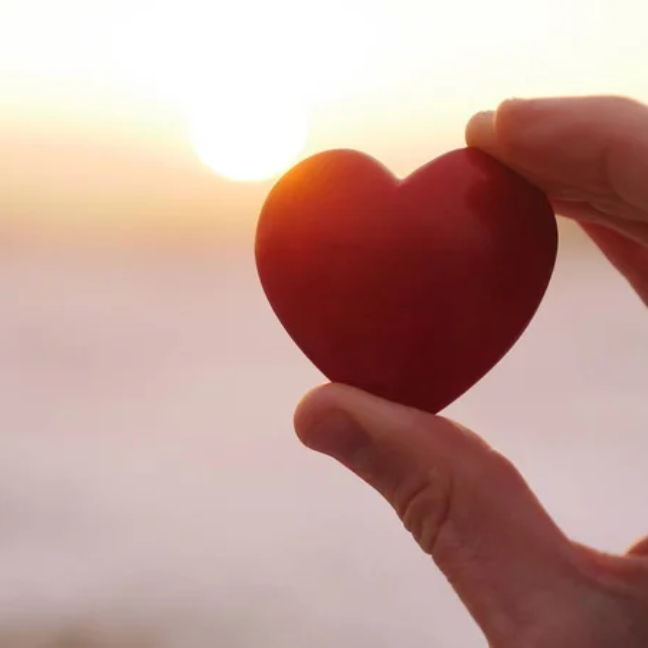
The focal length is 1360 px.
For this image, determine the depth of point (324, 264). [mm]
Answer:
Roughly 269 mm from the viewpoint.
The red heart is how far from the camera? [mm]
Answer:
Roughly 266 mm from the viewpoint.
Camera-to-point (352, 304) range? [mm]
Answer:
About 269 mm from the camera.
